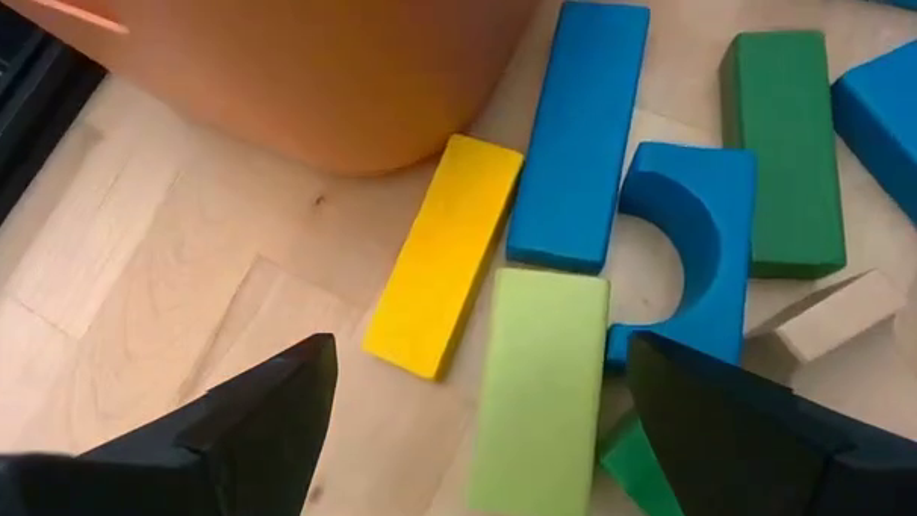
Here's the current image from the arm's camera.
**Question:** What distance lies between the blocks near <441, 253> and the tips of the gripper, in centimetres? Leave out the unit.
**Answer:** 4.9

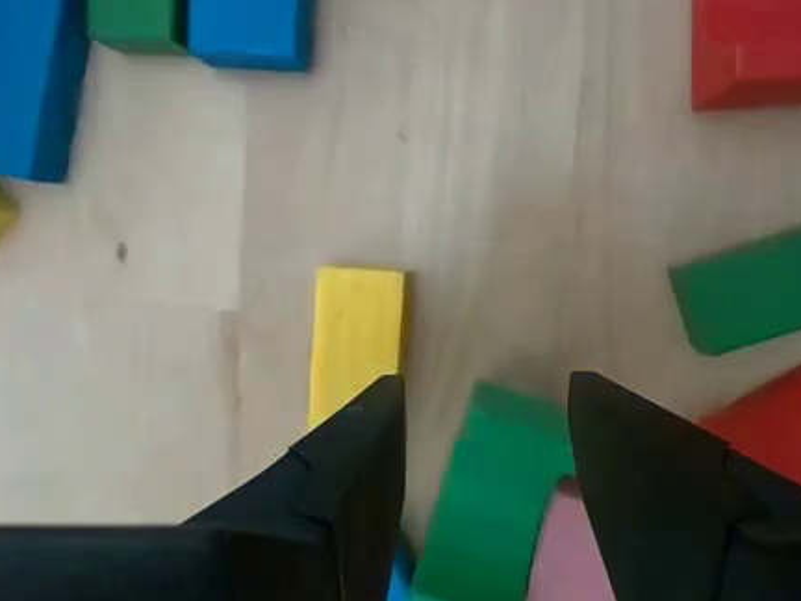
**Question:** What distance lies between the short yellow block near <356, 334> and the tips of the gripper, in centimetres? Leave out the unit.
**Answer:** 6.1

